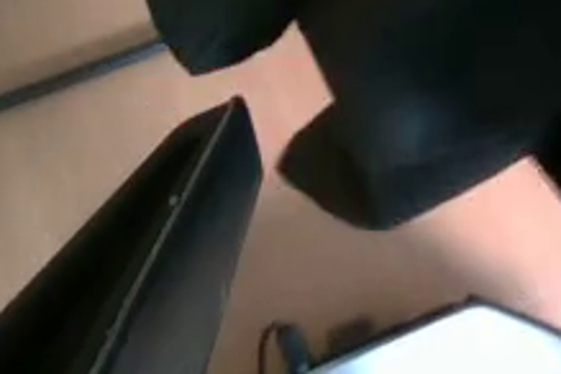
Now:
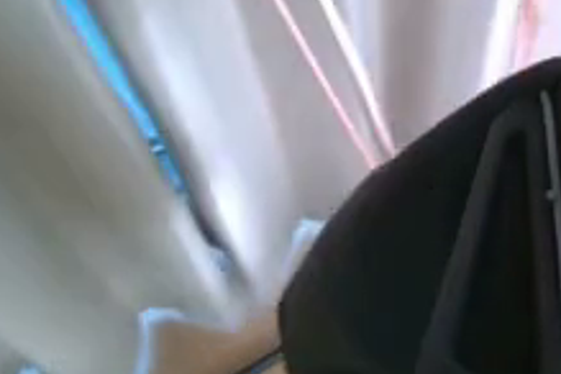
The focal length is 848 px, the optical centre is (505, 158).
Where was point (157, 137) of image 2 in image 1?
out of view
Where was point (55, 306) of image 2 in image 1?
out of view
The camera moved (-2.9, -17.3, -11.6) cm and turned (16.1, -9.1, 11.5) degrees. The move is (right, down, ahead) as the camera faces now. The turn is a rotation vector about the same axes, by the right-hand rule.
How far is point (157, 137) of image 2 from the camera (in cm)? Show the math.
Same point in image 1: out of view, so can't triangulate
Depth by eye ≈ 77.7 cm
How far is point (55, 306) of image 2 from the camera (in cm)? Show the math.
Same point in image 1: out of view, so can't triangulate
Depth by eye ≈ 99.3 cm
